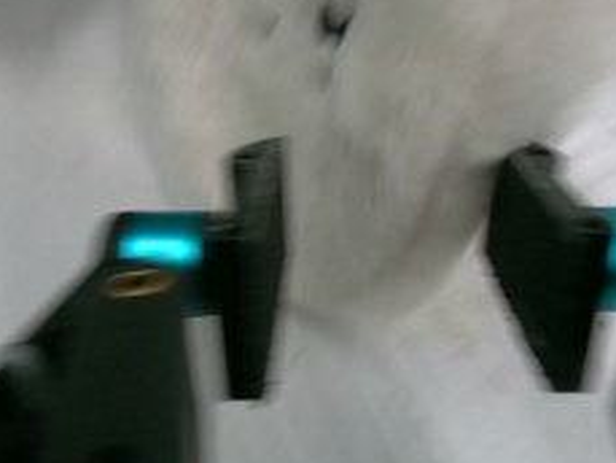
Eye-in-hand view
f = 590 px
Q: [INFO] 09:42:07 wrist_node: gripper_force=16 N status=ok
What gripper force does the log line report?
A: 16 N
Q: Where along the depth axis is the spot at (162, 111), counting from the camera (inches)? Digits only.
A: 8.0
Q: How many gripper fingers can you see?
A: Two fingers
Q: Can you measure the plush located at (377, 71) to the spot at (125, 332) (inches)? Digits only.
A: 2.5
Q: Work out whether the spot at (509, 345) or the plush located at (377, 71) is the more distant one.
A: spot at (509, 345)
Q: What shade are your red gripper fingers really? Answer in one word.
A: Black
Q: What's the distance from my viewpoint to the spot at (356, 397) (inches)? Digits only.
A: 5.7
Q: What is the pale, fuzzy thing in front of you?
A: It looks like a soft plush toy.
